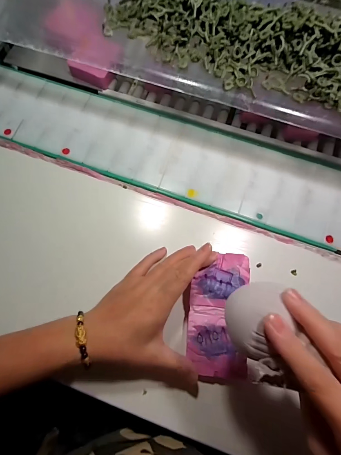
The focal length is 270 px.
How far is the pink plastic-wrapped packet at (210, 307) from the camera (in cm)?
31.4
